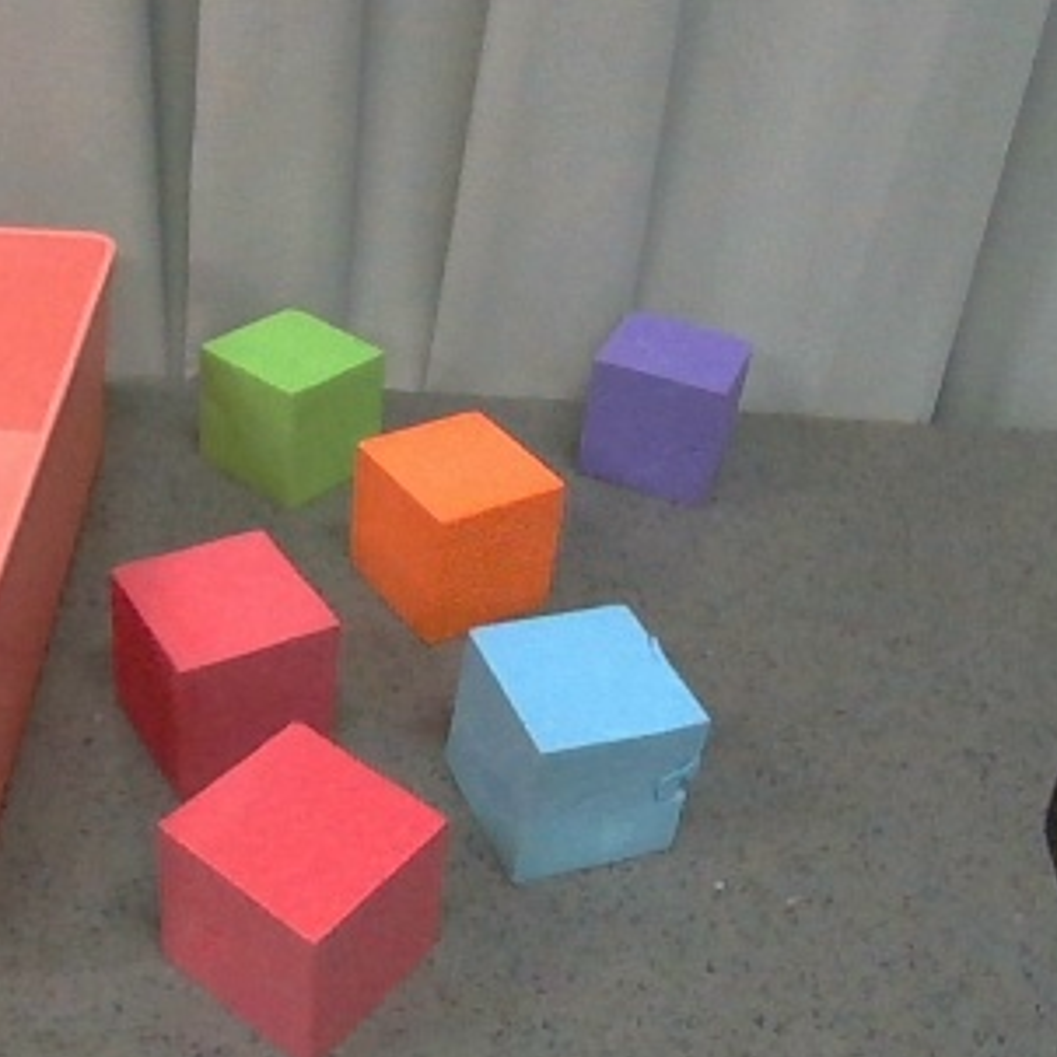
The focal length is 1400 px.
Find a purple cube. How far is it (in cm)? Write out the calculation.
Pixel: (666, 376)
Opposite edges: (638, 487), (684, 322)
Apparent size = √((684 − 638)² + (487 − 322)²) = 171 px
Actual size ≈ 8.2 cm
Depth = focal length × actual size ÷ apparent size = 1400 × 8.2 ÷ 171 = 67.1 cm
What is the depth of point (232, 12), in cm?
60.8
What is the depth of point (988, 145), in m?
0.646
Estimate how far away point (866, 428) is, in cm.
73.5
